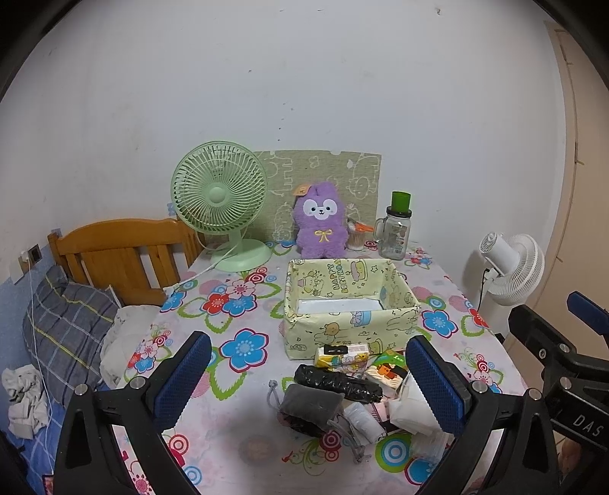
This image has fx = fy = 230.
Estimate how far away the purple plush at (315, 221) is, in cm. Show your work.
Real size ~ 13.1 cm
Endpoints: (297, 224), (344, 218)
Apparent size = sqrt((344 - 297)**2 + (224 - 218)**2) = 47 px
Distance from the camera = focal length * real size / apparent size = 230 * 13.1 / 47 = 64.1 cm
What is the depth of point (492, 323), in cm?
104.4
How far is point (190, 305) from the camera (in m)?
0.461
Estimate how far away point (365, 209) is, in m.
0.707
